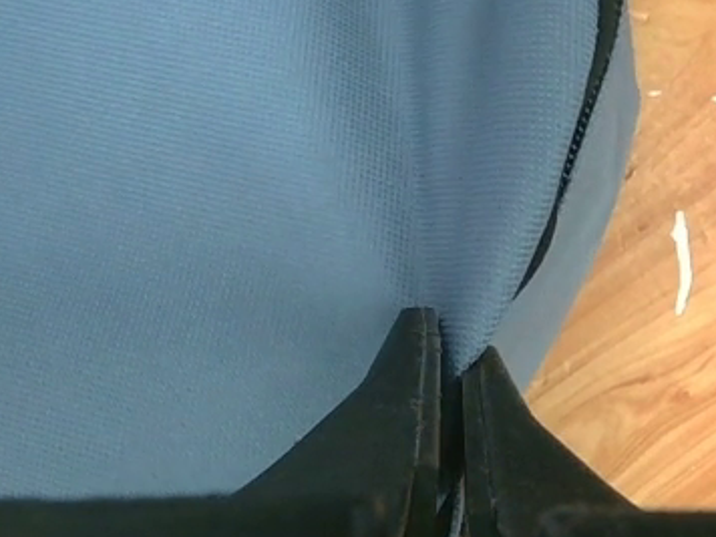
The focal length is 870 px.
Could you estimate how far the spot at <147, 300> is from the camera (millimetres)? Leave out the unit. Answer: 257
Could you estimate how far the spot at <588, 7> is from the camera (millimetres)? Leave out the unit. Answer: 146
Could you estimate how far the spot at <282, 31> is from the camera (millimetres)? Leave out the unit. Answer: 236
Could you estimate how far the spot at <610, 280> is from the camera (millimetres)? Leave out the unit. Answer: 279
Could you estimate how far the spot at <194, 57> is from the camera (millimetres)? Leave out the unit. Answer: 247
